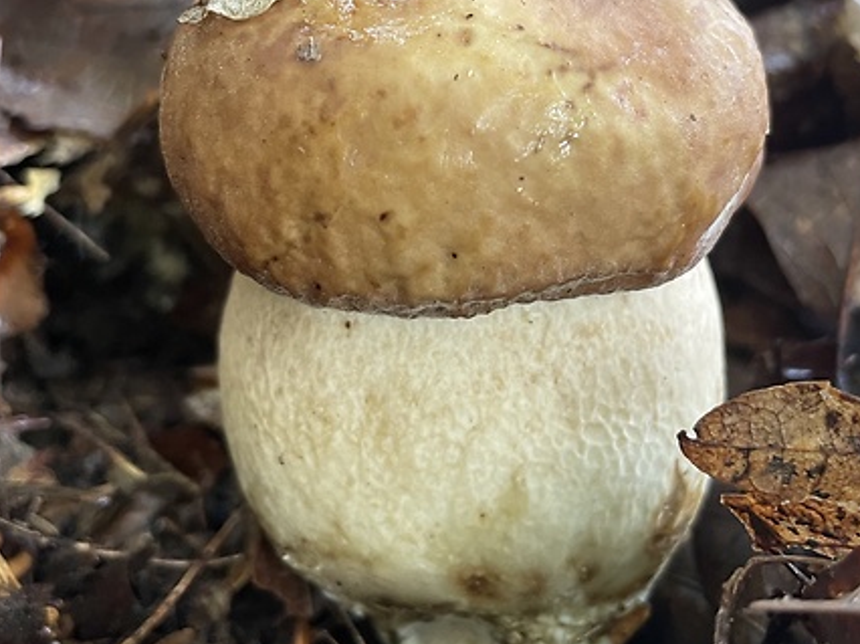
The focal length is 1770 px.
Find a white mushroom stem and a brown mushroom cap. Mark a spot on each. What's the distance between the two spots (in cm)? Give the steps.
White mushroom stem: pixel (479, 485), depth ≈ 19.1 cm
Brown mushroom cap: pixel (465, 112), depth ≈ 17.1 cm
Gap in the image plane ≈ 4.0 cm
Depth gap = 19.1 - 17.1 = 2.0 cm
Straight-line distance = sqrt(gap in the image plane^2 + depth gap^2) = sqrt(4.0^2 + 2.0^2) = 4.5 cm
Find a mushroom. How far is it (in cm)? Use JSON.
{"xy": [471, 281], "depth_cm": 17.2}
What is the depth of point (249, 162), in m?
0.18
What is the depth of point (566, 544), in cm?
19.3
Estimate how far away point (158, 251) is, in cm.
24.7
